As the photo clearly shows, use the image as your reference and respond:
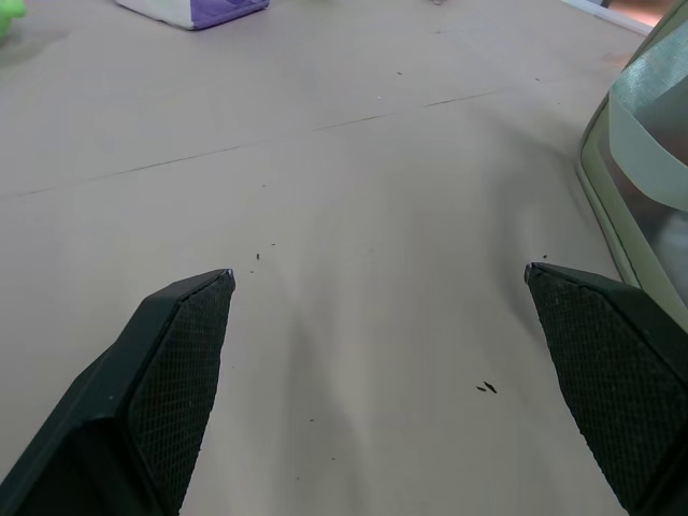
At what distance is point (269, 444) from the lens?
13.8 centimetres

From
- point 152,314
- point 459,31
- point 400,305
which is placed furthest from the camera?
point 459,31

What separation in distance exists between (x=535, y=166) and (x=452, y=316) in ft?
0.56

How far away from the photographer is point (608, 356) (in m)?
0.07

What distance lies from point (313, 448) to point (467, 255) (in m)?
0.13

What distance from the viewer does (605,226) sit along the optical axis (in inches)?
10.19

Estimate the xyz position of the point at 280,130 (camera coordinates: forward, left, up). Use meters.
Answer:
(0.278, 0.043, 0.083)

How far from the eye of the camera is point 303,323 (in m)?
0.17

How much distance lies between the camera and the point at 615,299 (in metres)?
0.07

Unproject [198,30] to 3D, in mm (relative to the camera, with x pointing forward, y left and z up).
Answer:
(379, 132, 203)

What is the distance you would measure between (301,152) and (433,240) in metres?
0.10

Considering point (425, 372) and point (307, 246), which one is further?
point (307, 246)

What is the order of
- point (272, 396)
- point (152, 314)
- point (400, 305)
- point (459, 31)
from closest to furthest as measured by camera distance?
point (152, 314), point (272, 396), point (400, 305), point (459, 31)

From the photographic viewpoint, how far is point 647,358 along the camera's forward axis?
2.47 inches

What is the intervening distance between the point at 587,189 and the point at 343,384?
22.9cm

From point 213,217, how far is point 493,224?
6.07 inches

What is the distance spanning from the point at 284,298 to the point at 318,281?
19 millimetres

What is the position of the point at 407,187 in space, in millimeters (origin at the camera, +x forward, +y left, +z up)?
(256, -37, 42)

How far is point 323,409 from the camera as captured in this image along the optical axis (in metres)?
0.15

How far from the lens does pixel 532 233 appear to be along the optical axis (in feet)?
0.81

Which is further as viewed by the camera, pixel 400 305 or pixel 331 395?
pixel 400 305

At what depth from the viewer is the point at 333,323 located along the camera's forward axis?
177mm
